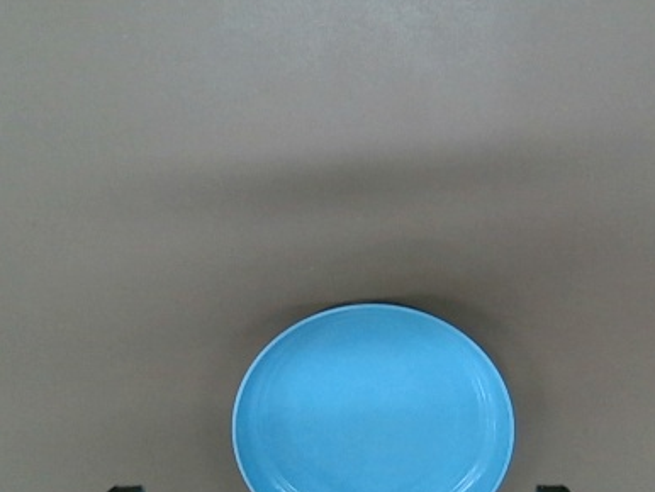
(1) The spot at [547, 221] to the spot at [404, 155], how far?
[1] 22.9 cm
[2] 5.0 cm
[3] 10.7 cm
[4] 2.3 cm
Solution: [3]
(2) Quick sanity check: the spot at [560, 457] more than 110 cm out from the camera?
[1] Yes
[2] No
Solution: [2]
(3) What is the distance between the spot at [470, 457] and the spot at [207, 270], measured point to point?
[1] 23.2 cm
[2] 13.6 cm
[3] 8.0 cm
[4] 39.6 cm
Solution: [1]
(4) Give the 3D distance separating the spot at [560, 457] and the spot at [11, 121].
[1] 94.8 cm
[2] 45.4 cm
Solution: [2]
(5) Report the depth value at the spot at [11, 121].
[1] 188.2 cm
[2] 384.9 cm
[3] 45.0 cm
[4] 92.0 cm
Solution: [3]
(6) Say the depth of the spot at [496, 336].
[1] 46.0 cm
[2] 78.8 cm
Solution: [1]
